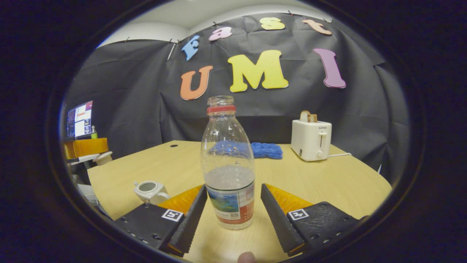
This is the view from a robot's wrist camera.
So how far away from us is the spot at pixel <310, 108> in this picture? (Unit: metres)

about 0.535 m

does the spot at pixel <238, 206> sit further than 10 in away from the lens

no

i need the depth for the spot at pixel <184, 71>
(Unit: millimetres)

about 910 mm

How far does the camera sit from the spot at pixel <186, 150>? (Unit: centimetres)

about 65.9 cm

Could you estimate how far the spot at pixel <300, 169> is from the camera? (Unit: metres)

about 0.352 m

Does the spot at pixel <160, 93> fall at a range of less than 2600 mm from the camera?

yes

